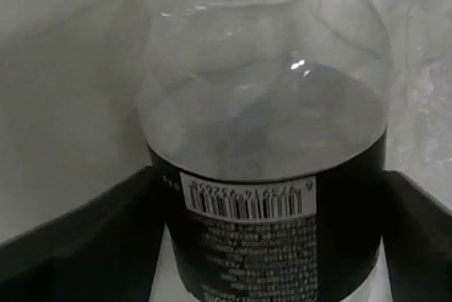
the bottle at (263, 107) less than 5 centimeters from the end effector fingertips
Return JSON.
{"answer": true}
